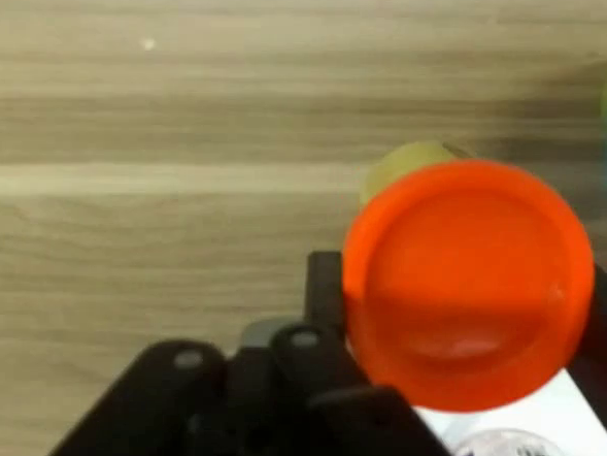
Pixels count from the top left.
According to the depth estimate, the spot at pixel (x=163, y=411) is 4 inches from the camera.
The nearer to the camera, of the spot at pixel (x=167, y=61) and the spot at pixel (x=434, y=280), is the spot at pixel (x=434, y=280).
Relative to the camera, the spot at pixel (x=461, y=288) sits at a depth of 6 inches.
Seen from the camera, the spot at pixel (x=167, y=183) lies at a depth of 11 inches.
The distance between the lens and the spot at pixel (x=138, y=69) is 10 inches.
